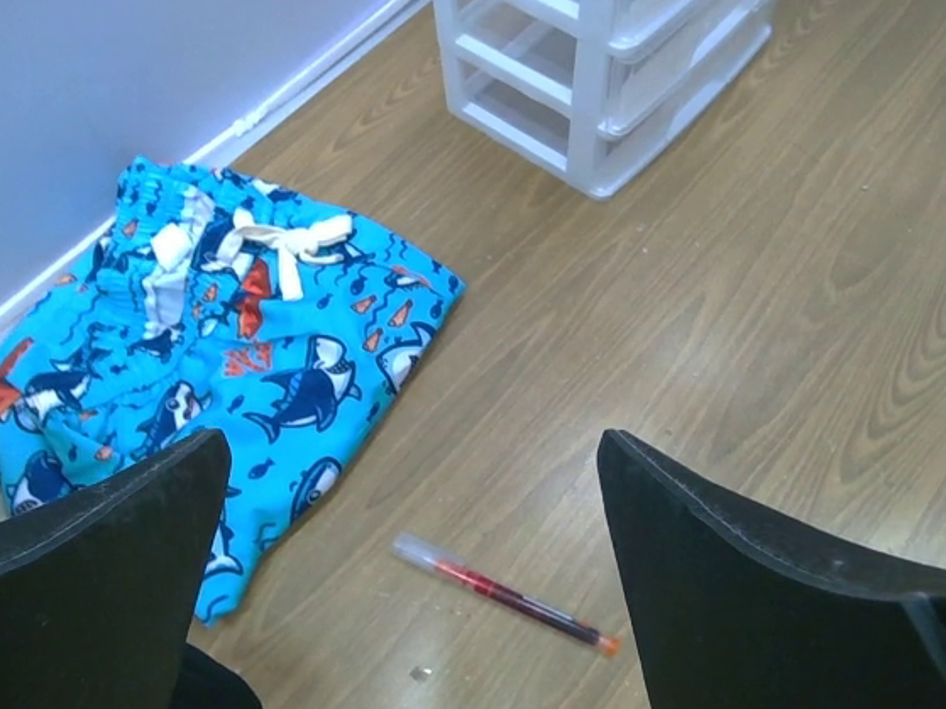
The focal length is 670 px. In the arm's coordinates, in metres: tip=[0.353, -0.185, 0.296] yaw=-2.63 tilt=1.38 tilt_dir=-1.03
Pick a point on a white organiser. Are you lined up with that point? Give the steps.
White organiser: pixel (591, 102)
Going straight down, the gripper lands at: (489, 619)
Gap right in the picture ≈ 0.084 m
Gap up in the picture ≈ 0.304 m
Picture right, in the arm's axes = (cos(yaw), sin(yaw)) = (cos(-2.63), sin(-2.63)) = (-0.872, -0.490)
Picture up, in the arm's axes = (-sin(yaw), cos(yaw)) = (0.490, -0.872)
Move = gap right × picture right + gap up × picture up = 0.084 × (-0.872, -0.490) + 0.304 × (0.490, -0.872) = (0.076, -0.306) m
New position = tip + move = (0.353, -0.185) + (0.076, -0.306) = (0.429, -0.491) m
Distance to move = √(0.076² + (-0.306)²) = 0.315 m
Lined up (within 0.02 m)? 0.315 ≥ 0.02, so no
